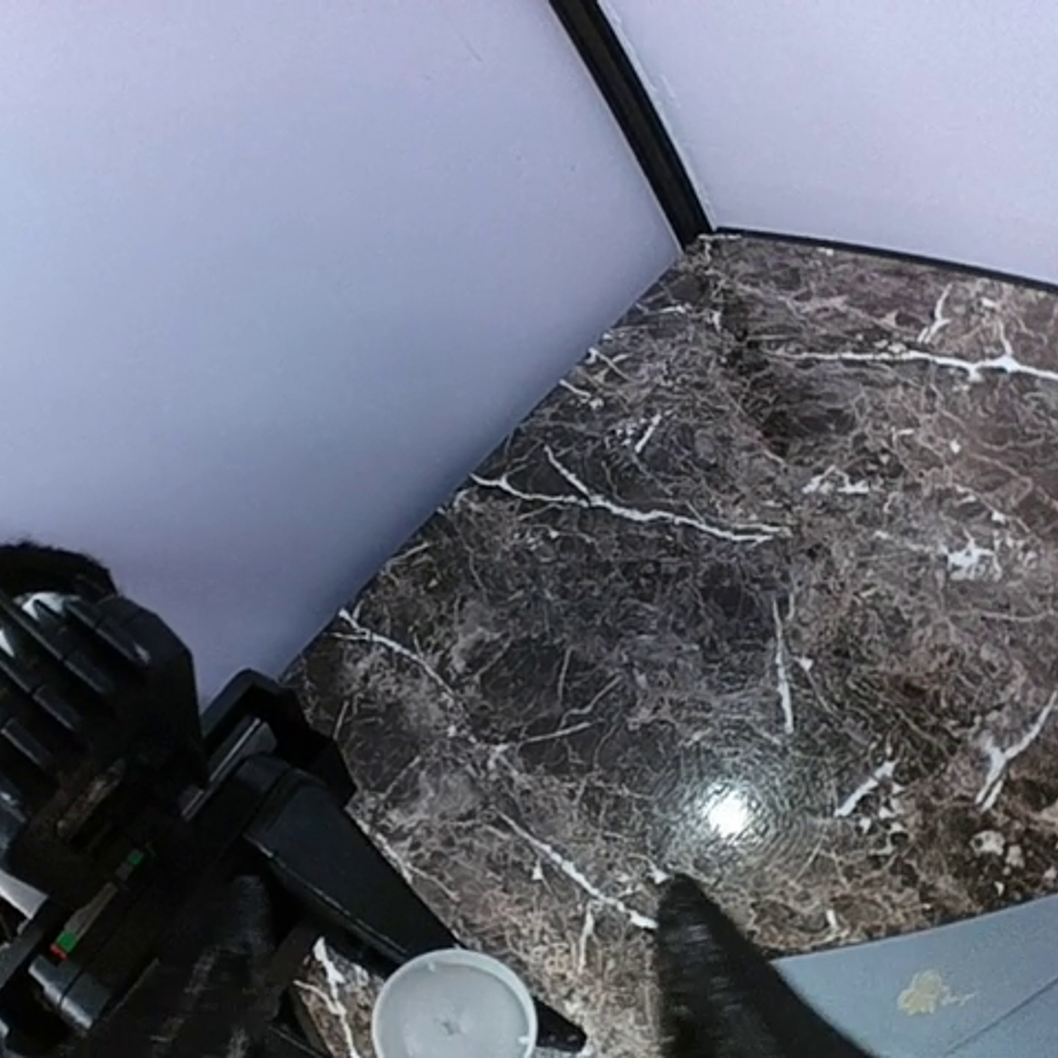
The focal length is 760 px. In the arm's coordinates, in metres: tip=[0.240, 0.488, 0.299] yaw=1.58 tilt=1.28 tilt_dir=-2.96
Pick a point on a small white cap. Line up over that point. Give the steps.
Small white cap: pixel (452, 1003)
Going straight down, the gripper lands at: (780, 1037)
Offset right in the picture ≈ -0.001 m
Offset up in the picture ≈ -0.013 m, ignoring height (the point only appears above the landing spot because of the viewpoint)
Picture right, in the arm's axes = (cos(yaw), sin(yaw)) = (cos(1.58), sin(1.58)) = (-0.009, 1.000)
Picture up, in the arm's axes = (-sin(yaw), cos(yaw)) = (-1.000, -0.009)
Move = offset right × picture right + offset up × picture up = -0.001 × (-0.009, 1.000) + (-0.013) × (-1.000, -0.009) = (0.013, -0.001) m
New position = tip + move = (0.240, 0.488) + (0.013, -0.001) = (0.253, 0.487) m
Distance to move = √(0.013² + (-0.001)²) = 0.013 m
Already lined up (within 0.02 m)? 0.013 < 0.02, so yes
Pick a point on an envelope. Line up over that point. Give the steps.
Envelope: pixel (1050, 948)
Going straight down, the gripper lands at: (780, 1037)
Offset right in the picture ≈ 0.128 m
Offset up in the picture ≈ 0.002 m
Picture right, in the arm's axes = (cos(yaw), sin(yaw)) = (cos(1.58), sin(1.58)) = (-0.009, 1.000)
Picture up, in the arm's axes = (-sin(yaw), cos(yaw)) = (-1.000, -0.009)
Move = offset right × picture right + offset up × picture up = 0.128 × (-0.009, 1.000) + 0.002 × (-1.000, -0.009) = (-0.003, 0.128) m
New position = tip + move = (0.240, 0.488) + (-0.003, 0.128) = (0.237, 0.616) m
Distance to move = √((-0.003)² + 0.128²) = 0.128 m
Already lined up (within 0.02 m)? 0.128 ≥ 0.02, so no
